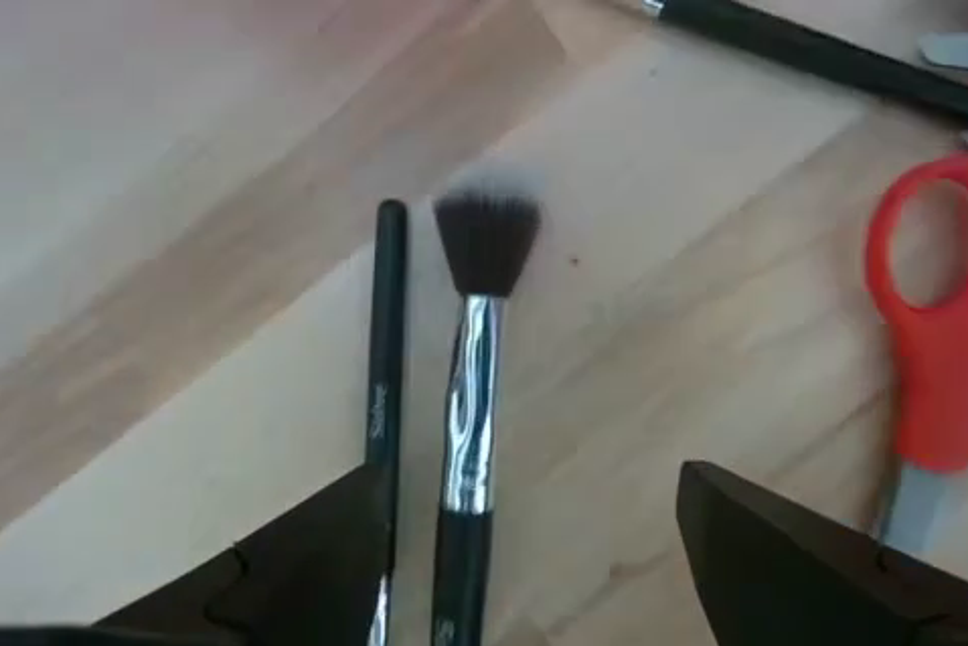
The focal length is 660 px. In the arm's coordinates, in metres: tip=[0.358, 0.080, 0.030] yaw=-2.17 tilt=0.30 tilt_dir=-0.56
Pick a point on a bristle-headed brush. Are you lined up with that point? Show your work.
Bristle-headed brush: pixel (472, 385)
Spot straight below the gripper: (532, 448)
Offset right in the image ≈ -0.013 m
Offset up in the image ≈ 0.015 m
Image right, in the arm's axes = (cos(yaw), sin(yaw)) = (cos(-2.17), sin(-2.17)) = (-0.564, -0.826)
Image up, in the arm's axes = (-sin(yaw), cos(yaw)) = (0.826, -0.564)
Move = offset right × image right + offset up × image up = -0.013 × (-0.564, -0.826) + 0.015 × (0.826, -0.564) = (0.020, 0.002) m
Goal = tip + move = (0.358, 0.080) + (0.020, 0.002) = (0.378, 0.082) m
Distance to move = √(0.020² + 0.002²) = 0.02010 m
Lined up (within 0.02 m)? 0.02010 ≥ 0.02, so no
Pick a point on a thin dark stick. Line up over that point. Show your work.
Thin dark stick: pixel (381, 347)
Spot straight below the gripper: (532, 448)
Offset right in the image ≈ -0.033 m
Offset up in the image ≈ 0.023 m
Image right, in the arm's axes = (cos(yaw), sin(yaw)) = (cos(-2.17), sin(-2.17)) = (-0.564, -0.826)
Image up, in the arm's axes = (-sin(yaw), cos(yaw)) = (0.826, -0.564)
Move = offset right × image right + offset up × image up = -0.033 × (-0.564, -0.826) + 0.023 × (0.826, -0.564) = (0.038, 0.014) m
Goal = tip + move = (0.358, 0.080) + (0.038, 0.014) = (0.396, 0.094) m
Distance to move = √(0.038² + 0.014²) = 0.040 m
Lined up before the move (within 0.02 m)? 0.040 ≥ 0.02, so no
